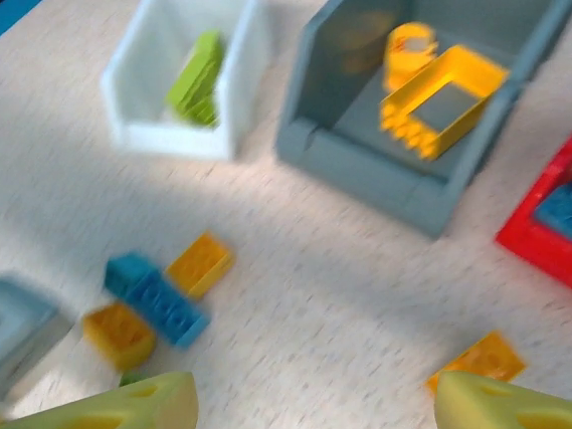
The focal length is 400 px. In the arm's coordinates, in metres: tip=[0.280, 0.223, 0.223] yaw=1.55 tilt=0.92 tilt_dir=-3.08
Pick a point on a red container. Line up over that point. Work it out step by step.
Red container: at (550, 256)
Going straight down, the gripper lands at: (346, 421)
Error right in the picture ≈ 0.148 m
Error up in the picture ≈ 0.103 m
Picture right, in the arm's axes = (cos(yaw), sin(yaw)) = (cos(1.55), sin(1.55)) = (0.021, 1.000)
Picture up, in the arm's axes = (-sin(yaw), cos(yaw)) = (-1.000, 0.021)
Move = error right · picture right + error up · picture up = 0.148 · (0.021, 1.000) + 0.103 · (-1.000, 0.021) = (-0.100, 0.150) m
Goal = tip + move = (0.280, 0.223) + (-0.100, 0.150) = (0.180, 0.373) m
Length of the move = √((-0.100)² + 0.150²) = 0.180 m
Lined up before moving (within 0.02 m)? 0.180 ≥ 0.02, so no
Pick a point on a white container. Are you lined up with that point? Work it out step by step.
White container: at (169, 136)
Going straight down, the gripper lands at: (346, 421)
Error right in the picture ≈ -0.148 m
Error up in the picture ≈ 0.235 m
Picture right, in the arm's axes = (cos(yaw), sin(yaw)) = (cos(1.55), sin(1.55)) = (0.021, 1.000)
Picture up, in the arm's axes = (-sin(yaw), cos(yaw)) = (-1.000, 0.021)
Move = error right · picture right + error up · picture up = -0.148 · (0.021, 1.000) + 0.235 · (-1.000, 0.021) = (-0.238, -0.143) m
Goal = tip + move = (0.280, 0.223) + (-0.238, -0.143) = (0.042, 0.080) m
Length of the move = √((-0.238)² + (-0.143)²) = 0.278 m
Lined up (within 0.02 m)? 0.278 ≥ 0.02, so no
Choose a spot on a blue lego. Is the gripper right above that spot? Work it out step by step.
Blue lego: at (156, 295)
Going straight down, the gripper lands at: (346, 421)
Error right in the picture ≈ -0.150 m
Error up in the picture ≈ 0.094 m
Picture right, in the arm's axes = (cos(yaw), sin(yaw)) = (cos(1.55), sin(1.55)) = (0.021, 1.000)
Picture up, in the arm's axes = (-sin(yaw), cos(yaw)) = (-1.000, 0.021)
Move = error right · picture right + error up · picture up = -0.150 · (0.021, 1.000) + 0.094 · (-1.000, 0.021) = (-0.097, -0.148) m
Goal = tip + move = (0.280, 0.223) + (-0.097, -0.148) = (0.183, 0.075) m
Length of the move = √((-0.097)² + (-0.148)²) = 0.177 m
Lined up (within 0.02 m)? 0.177 ≥ 0.02, so no
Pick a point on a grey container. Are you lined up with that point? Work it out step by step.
Grey container: at (369, 171)
Going straight down, the gripper lands at: (346, 421)
Error right in the picture ≈ 0.026 m
Error up in the picture ≈ 0.171 m
Picture right, in the arm's axes = (cos(yaw), sin(yaw)) = (cos(1.55), sin(1.55)) = (0.021, 1.000)
Picture up, in the arm's axes = (-sin(yaw), cos(yaw)) = (-1.000, 0.021)
Move = error right · picture right + error up · picture up = 0.026 · (0.021, 1.000) + 0.171 · (-1.000, 0.021) = (-0.170, 0.030) m
Goal = tip + move = (0.280, 0.223) + (-0.170, 0.030) = (0.110, 0.253) m
Length of the move = √((-0.170)² + 0.030²) = 0.173 m
Lined up (within 0.02 m)? 0.173 ≥ 0.02, so no
